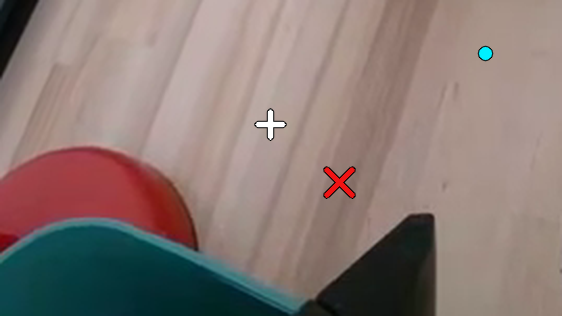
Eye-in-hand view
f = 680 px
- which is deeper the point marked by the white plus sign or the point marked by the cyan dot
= point marked by the white plus sign
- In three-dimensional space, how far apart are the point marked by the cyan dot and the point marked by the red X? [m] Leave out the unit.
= 0.093
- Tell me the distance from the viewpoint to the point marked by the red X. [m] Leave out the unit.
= 0.327
